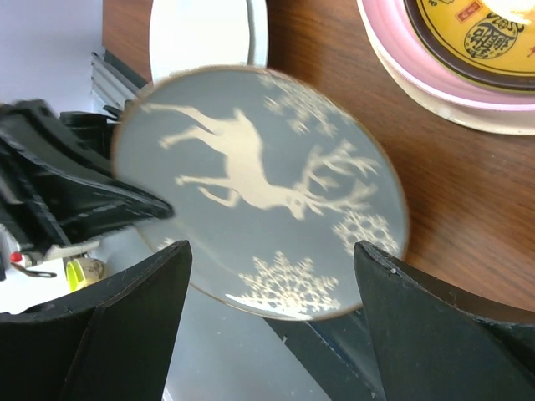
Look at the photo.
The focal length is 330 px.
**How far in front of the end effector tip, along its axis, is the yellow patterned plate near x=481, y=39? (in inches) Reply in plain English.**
The along-axis distance from the fingertips to the yellow patterned plate near x=481, y=39 works out to 3 in.

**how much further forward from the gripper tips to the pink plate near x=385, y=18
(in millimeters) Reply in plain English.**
To be level with the pink plate near x=385, y=18, the gripper must still advance 132 mm.

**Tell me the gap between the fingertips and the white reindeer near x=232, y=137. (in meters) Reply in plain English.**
The separation between the fingertips and the white reindeer near x=232, y=137 measures 0.09 m.

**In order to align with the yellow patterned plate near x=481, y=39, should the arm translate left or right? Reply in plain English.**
In the photo, the yellow patterned plate near x=481, y=39 is found to the right of the gripper.

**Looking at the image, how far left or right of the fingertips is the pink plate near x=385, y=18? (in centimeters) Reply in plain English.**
The off-center distance of the pink plate near x=385, y=18 from the gripper centerline is 7 cm to the right.

